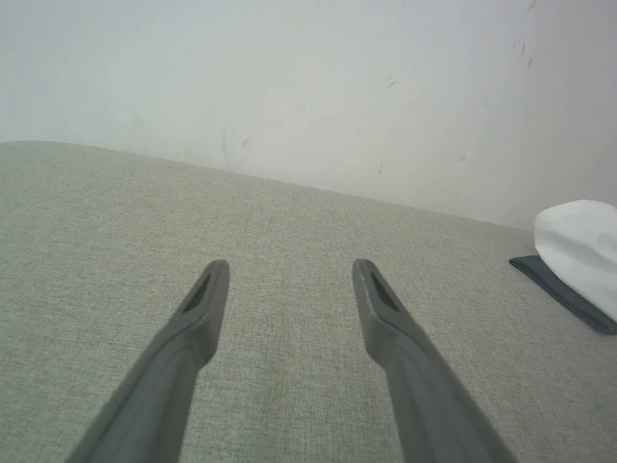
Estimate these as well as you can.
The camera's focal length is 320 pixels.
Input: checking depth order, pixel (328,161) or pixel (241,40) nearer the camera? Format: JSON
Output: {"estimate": "pixel (241,40)"}
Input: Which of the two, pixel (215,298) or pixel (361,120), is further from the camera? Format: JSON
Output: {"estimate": "pixel (361,120)"}
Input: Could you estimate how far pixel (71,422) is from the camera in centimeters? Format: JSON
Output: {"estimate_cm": 14}
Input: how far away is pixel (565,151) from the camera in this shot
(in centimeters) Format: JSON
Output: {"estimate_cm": 51}
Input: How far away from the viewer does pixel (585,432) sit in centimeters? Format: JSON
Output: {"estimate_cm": 19}
